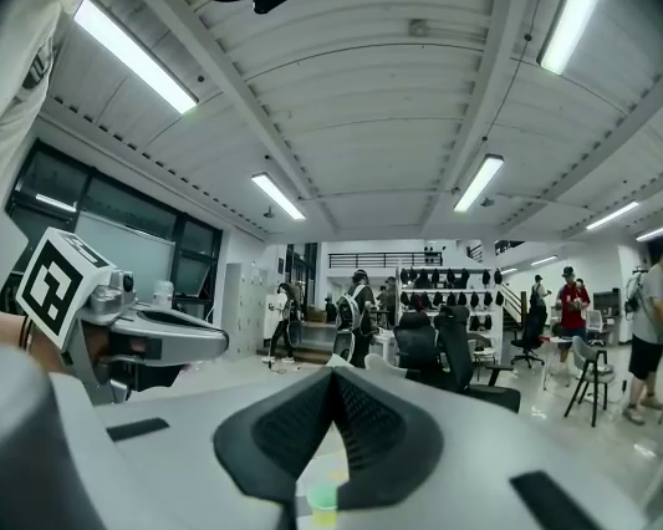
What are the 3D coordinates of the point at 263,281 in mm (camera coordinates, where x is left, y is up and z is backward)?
(1486, -356, -3896)

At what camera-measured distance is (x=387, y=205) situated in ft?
10.287

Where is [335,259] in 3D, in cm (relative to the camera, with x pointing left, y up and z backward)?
(-14.2, 21.5, -699.7)

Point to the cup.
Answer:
(321, 502)

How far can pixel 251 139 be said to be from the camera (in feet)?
5.812

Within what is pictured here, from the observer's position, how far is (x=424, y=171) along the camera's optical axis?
2134mm

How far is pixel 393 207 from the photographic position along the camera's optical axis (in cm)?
317.5

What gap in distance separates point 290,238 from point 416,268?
2.951m

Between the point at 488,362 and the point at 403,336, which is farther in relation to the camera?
the point at 488,362

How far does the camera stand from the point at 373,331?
2.287 meters

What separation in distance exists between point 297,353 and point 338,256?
167.91 inches

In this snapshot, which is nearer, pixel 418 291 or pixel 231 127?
pixel 231 127

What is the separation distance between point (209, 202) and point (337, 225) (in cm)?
260.7

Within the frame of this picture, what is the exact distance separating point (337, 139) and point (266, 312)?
3.555 meters

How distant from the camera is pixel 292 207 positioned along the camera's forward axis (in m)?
2.572

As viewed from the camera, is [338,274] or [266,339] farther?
[338,274]

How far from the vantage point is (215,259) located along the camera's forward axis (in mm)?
3441

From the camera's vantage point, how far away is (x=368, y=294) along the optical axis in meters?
2.368
